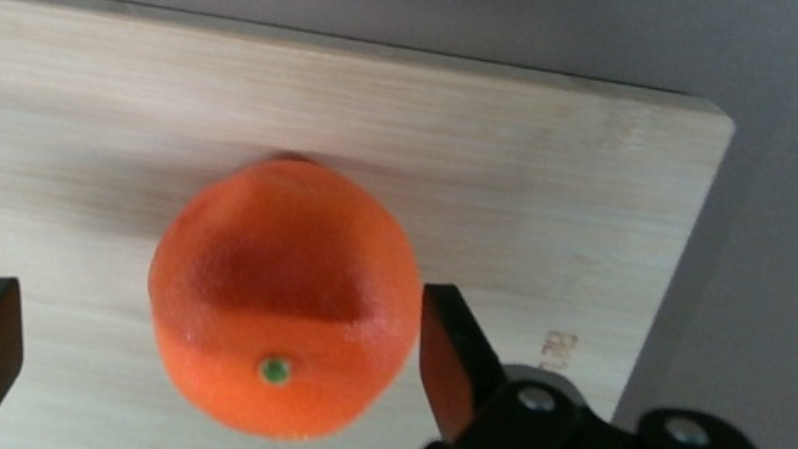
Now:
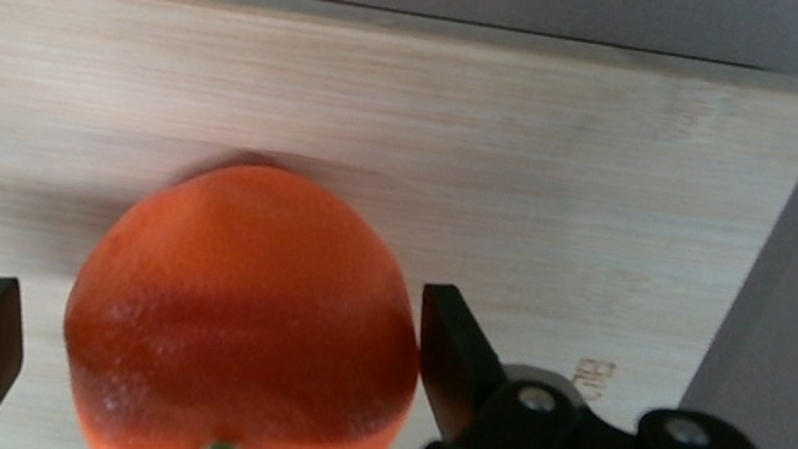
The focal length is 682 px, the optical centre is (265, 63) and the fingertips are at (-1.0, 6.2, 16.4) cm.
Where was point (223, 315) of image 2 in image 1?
[272, 270]
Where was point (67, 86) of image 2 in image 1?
[141, 101]
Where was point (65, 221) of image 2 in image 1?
[132, 211]
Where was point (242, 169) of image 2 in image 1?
[281, 163]
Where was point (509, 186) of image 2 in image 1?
[486, 184]
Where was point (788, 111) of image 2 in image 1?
[700, 126]
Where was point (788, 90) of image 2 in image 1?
[701, 109]
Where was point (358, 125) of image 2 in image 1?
[367, 134]
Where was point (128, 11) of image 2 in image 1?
[191, 44]
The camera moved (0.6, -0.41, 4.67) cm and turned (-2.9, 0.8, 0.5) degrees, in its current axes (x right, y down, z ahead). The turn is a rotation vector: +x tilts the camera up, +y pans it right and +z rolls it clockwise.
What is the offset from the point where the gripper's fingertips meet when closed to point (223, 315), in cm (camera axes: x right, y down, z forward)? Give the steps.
In image 1: (272, 270)
Lens distortion: small
With the camera's turn undone = (272, 270) rotated by (2.9, -0.8, -0.5) degrees = (264, 233)
Shift in y = 233 − 315 = -82 px
Pixels from centre = 233 − 63 = 170 px
Depth = (focal length × move down − pixels from centre × move ahead) / shift = (682 × (-0.41) − 170 × 4.67) / (-82) = (-279.62 − 793.9) / (-82) = -1073.52 / (-82) = 13.1 cm
Right of the camera = (x − centre x) × depth / focal length = (223 − 265) × 13.1 / 682 = -0.8 cm
Down from the camera = (y − centre y) × depth / focal length = (315 − 63) × 13.1 / 682 = 4.8 cm
Offset = (right, down, depth) − fingertips = (-0.8, 4.8, 13.1) − (-1.0, 6.2, 16.4) = (0.2, -1.4, -3.3) cm
Is that point where the fingertips would close? maybe
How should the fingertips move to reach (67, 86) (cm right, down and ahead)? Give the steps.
In image 1: (141, 101)
Lens distortion: small
With the camera's turn undone = (141, 101) rotated by (2.9, -0.8, -0.5) degrees = (132, 68)
Shift in x = 132 − 67 = 65 px
Pixels from centre = 132 − 265 = -133 px
Depth = (focal length × move right − pixels from centre × move ahead) / shift = (682 × 0.6 − (-133) × 4.67) / 65 = (409.2 − (-621.11)) / 65 = 1030.31 / 65 = 15.9 cm
Right of the camera = (x − centre x) × depth / focal length = (67 − 265) × 15.9 / 682 = -4.6 cm
Down from the camera = (y − centre y) × depth / focal length = (86 − 63) × 15.9 / 682 = 0.5 cm
Offset = (right, down, depth) − fingertips = (-4.6, 0.5, 15.9) − (-1.0, 6.2, 16.4) = (-3.6, -5.7, -0.5) cm
Is that point where the fingertips would close? no
